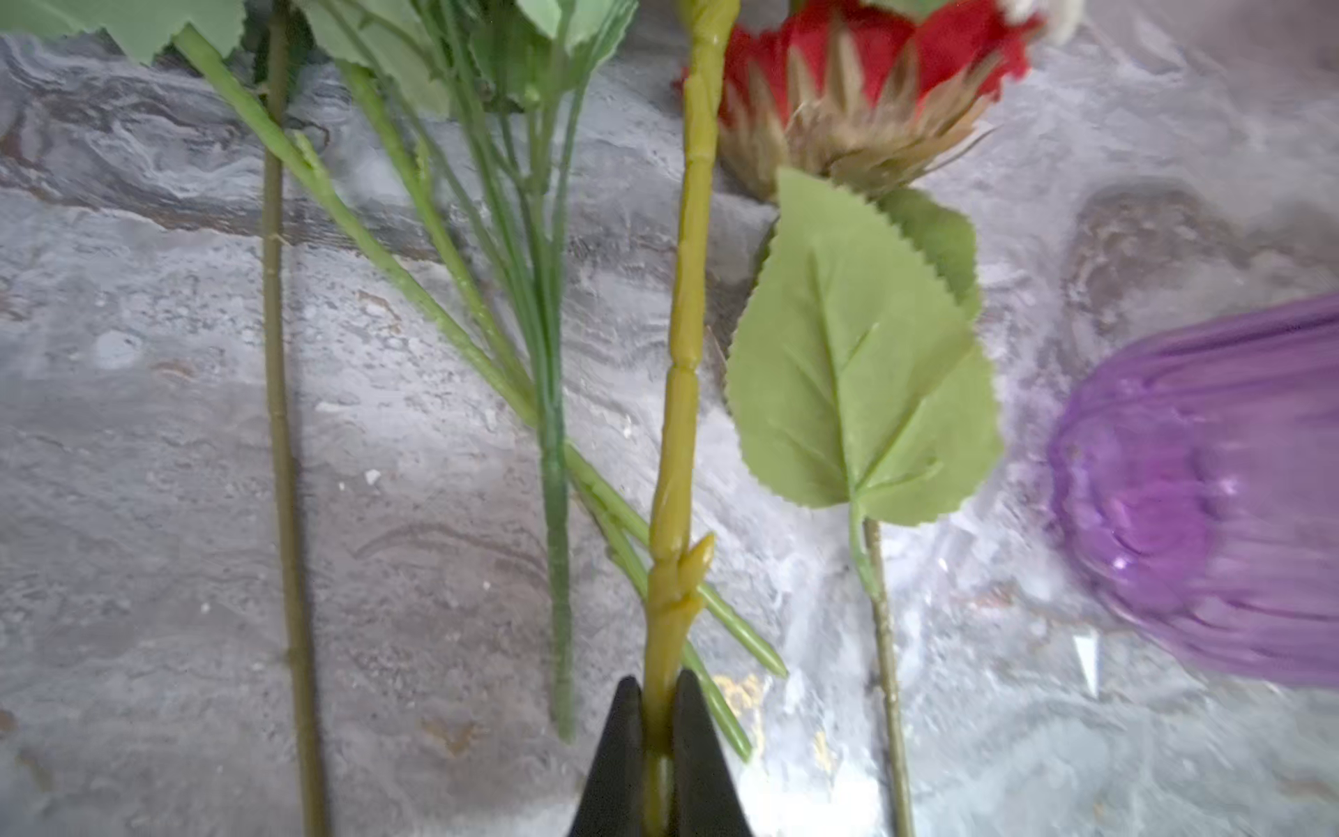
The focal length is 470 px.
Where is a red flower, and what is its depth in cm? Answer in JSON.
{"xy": [858, 91], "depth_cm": 13.2}
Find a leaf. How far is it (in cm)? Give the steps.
Position in the image: (858, 370)
Endpoints: (740, 322), (992, 389)
Size in pixels = √((992 - 740)² + (389 - 322)²) = 261 px
Physical size ≈ 6.8 cm
Distance = focal length · physical size / size in pixels = 470 · 6.8 / 261 = 12.2 cm
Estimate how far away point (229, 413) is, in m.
0.124
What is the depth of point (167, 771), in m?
0.108
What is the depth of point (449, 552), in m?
0.129
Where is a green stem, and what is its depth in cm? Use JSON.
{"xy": [276, 79], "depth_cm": 14.3}
